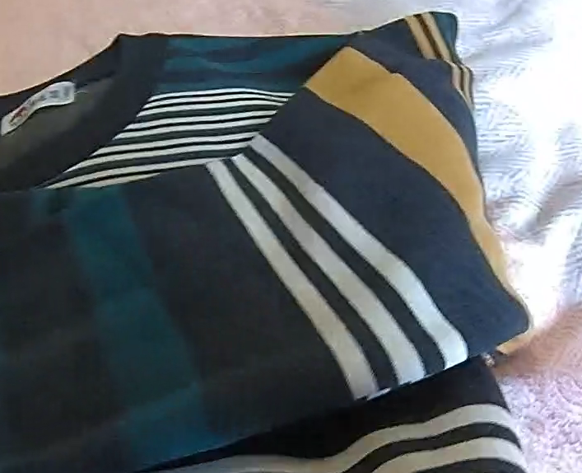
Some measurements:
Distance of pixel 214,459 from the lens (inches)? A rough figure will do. 7 in
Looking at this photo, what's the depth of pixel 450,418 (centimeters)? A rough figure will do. 17 cm
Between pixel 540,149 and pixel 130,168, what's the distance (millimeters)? 206 mm
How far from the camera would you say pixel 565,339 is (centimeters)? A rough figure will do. 21 cm
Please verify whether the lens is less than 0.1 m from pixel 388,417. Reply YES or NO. NO
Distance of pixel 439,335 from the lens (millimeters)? 182 mm
